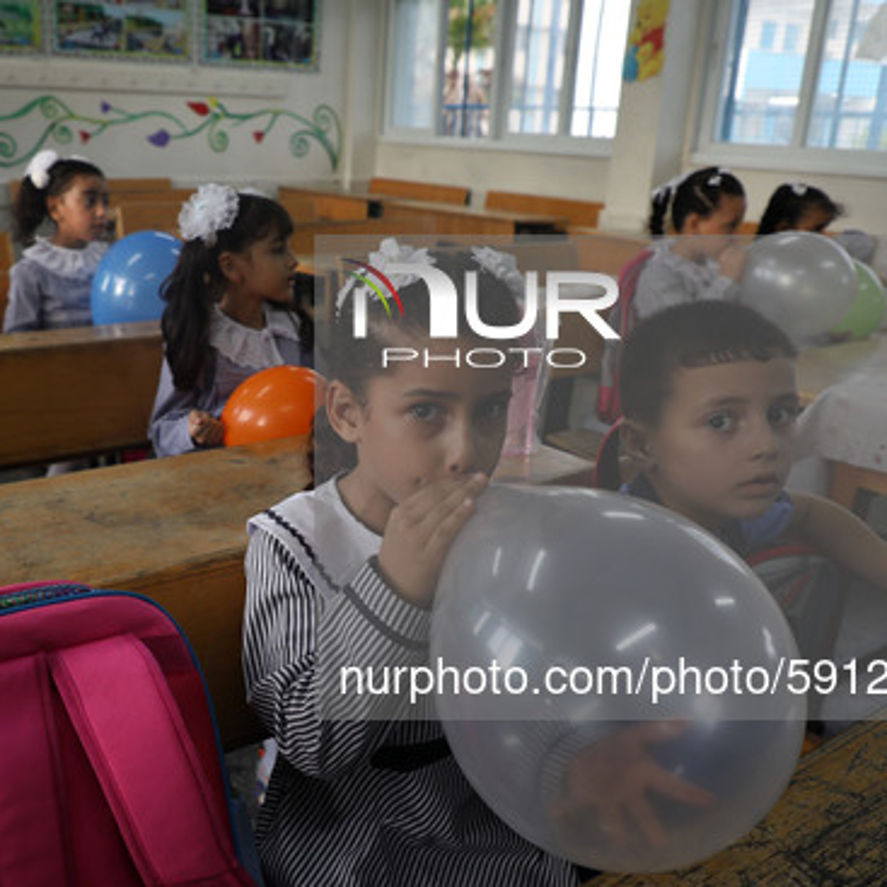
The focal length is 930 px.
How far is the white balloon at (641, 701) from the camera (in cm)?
51.4
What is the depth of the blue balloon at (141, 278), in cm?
242.6
